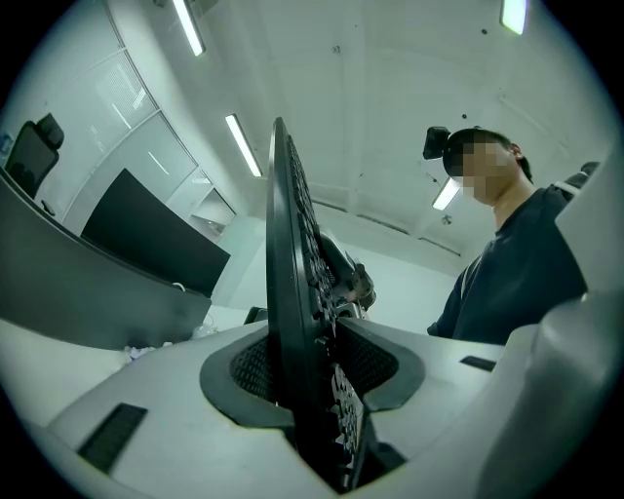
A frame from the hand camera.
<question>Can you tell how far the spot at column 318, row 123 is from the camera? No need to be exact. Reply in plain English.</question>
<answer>The distance between the lens and the spot at column 318, row 123 is 1.9 m.</answer>
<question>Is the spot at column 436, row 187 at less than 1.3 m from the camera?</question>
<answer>No</answer>
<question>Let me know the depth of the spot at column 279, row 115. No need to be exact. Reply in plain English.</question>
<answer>From the viewpoint of this photo, the spot at column 279, row 115 is 1.9 m away.</answer>
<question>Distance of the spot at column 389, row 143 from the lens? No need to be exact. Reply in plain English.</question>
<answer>Relative to the camera, the spot at column 389, row 143 sits at a depth of 1.9 m.</answer>
